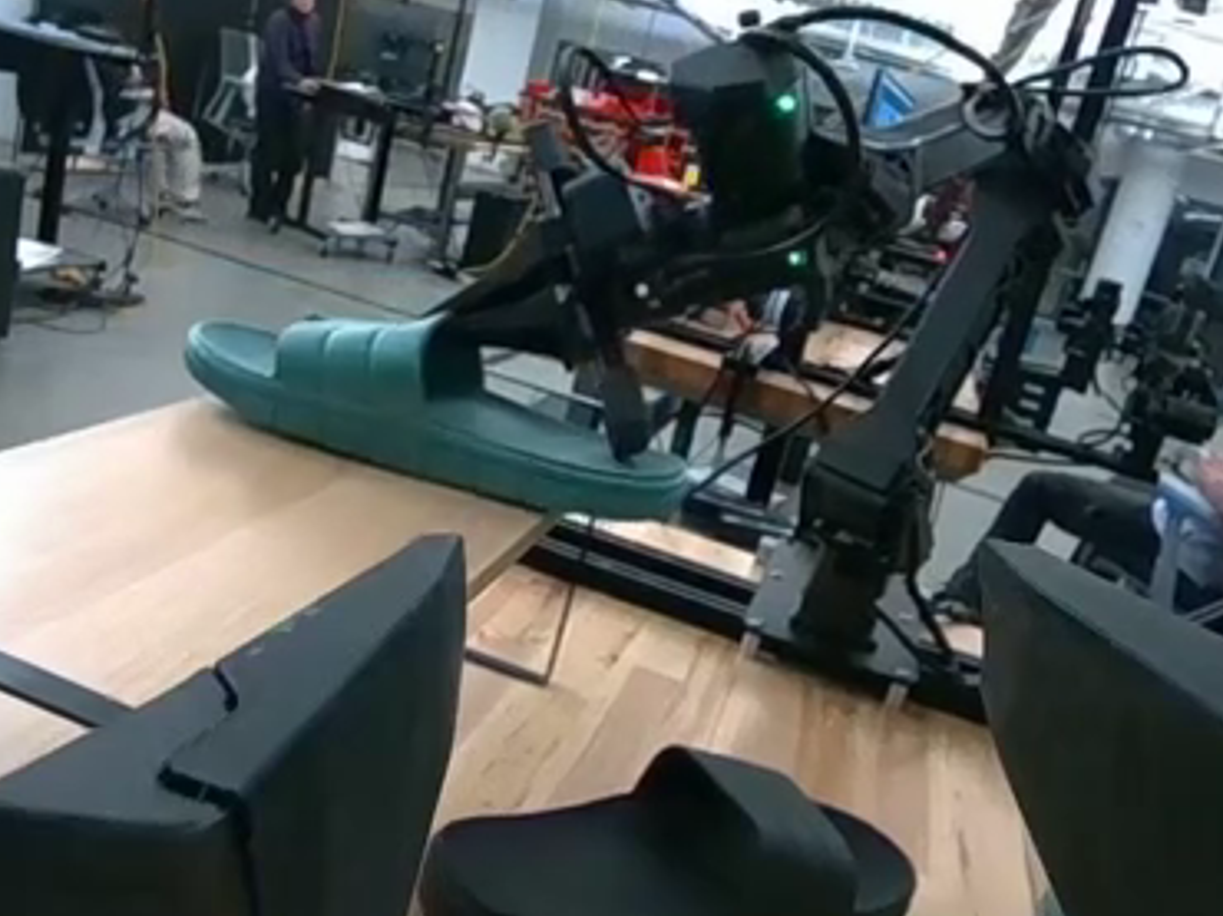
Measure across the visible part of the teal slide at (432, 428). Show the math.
True size: about 7.0 cm
Opposite edges: (419, 474), (458, 344)
Size in pixels = sqrt((458 - 419)^2 + (474 - 344)^2) = 136 px
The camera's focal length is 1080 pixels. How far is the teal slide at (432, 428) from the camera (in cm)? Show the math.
Depth = focal length * true size / size in pixels = 1080 * 7.0 / 136 = 55.6 cm
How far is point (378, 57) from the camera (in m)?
5.050
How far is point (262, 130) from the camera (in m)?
5.045
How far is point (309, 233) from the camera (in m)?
5.301
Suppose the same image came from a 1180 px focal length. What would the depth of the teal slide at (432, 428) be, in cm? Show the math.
Depth = focal length * true size / size in pixels = 1180 * 7.0 / 136 = 60.7 cm
